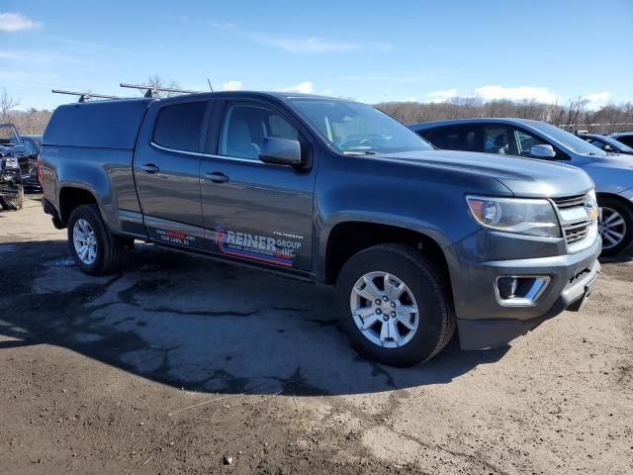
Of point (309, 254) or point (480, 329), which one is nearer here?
point (480, 329)

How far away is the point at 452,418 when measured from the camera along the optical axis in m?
3.03

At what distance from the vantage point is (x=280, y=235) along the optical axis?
4113mm

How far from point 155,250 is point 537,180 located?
215 inches

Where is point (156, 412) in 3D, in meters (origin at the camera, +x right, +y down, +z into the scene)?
(-0.97, 1.06, 3.11)

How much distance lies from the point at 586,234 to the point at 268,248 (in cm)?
238

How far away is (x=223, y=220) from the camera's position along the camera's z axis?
14.7 feet

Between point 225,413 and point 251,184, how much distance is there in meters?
1.86

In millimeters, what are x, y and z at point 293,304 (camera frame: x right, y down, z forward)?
(-226, 649, 4984)

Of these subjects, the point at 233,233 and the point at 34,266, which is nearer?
the point at 233,233

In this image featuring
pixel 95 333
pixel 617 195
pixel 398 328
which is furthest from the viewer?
pixel 617 195

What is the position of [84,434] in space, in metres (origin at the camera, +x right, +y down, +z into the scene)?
(-1.31, 1.12, 2.90)

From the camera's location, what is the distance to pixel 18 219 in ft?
33.6

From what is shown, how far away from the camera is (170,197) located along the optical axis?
16.0ft

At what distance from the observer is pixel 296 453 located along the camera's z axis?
2693 mm

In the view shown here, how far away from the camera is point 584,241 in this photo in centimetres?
356

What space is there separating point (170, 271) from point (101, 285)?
31.7 inches

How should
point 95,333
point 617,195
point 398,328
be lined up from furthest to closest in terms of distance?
point 617,195, point 95,333, point 398,328

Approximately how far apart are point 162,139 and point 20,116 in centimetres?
3807

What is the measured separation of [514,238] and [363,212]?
100 centimetres

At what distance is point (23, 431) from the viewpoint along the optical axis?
2943 millimetres

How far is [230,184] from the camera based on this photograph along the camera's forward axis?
4.34 metres

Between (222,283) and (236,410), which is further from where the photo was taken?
(222,283)
